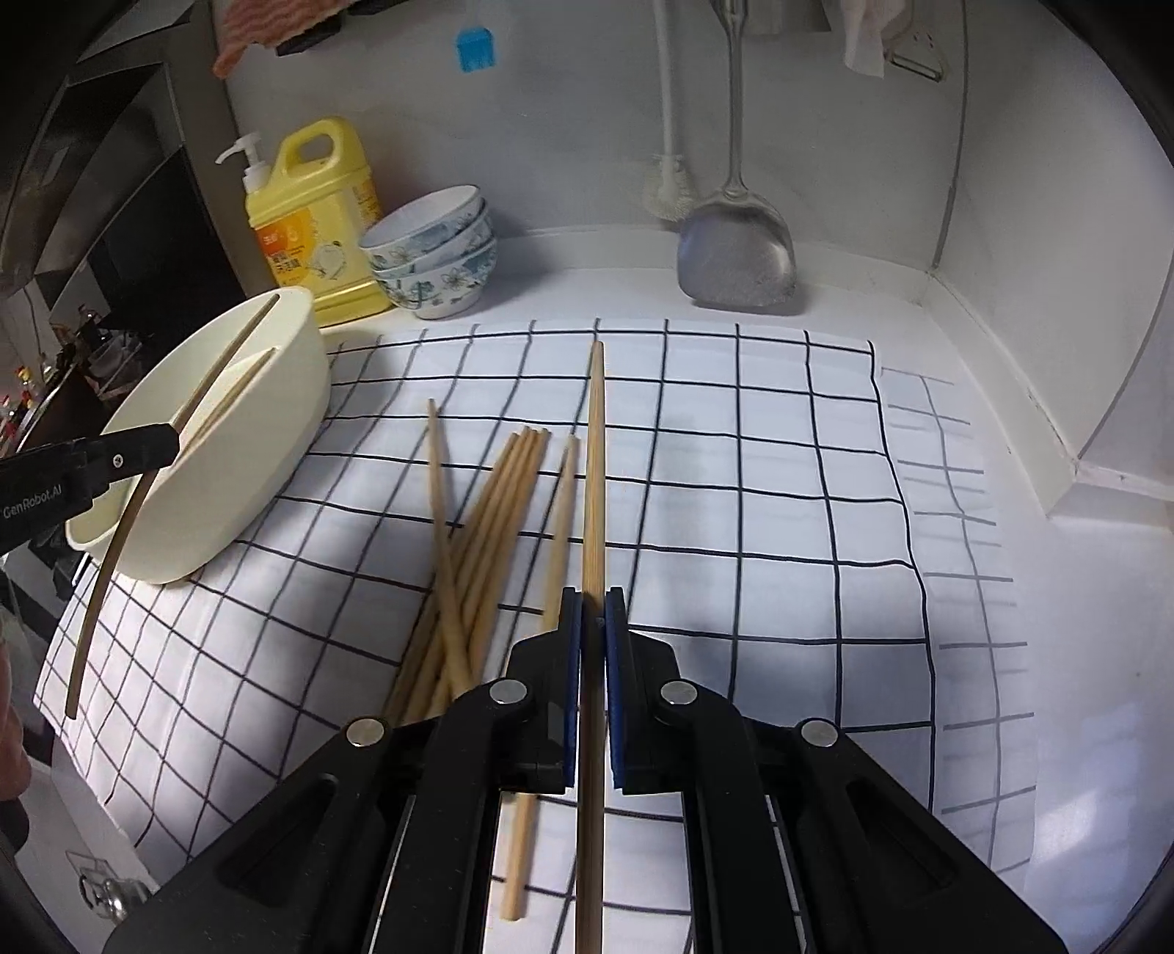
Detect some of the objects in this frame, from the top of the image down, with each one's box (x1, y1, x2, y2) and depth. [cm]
1. metal spatula: [677, 0, 796, 310], 28.5 cm
2. yellow detergent bottle: [217, 117, 391, 327], 30.0 cm
3. floral ceramic bowl: [359, 185, 483, 271], 33.6 cm
4. floral ceramic bowl: [372, 202, 495, 279], 32.1 cm
5. floral ceramic bowl: [375, 238, 497, 319], 33.6 cm
6. checkered cloth: [38, 319, 1035, 954], 20.3 cm

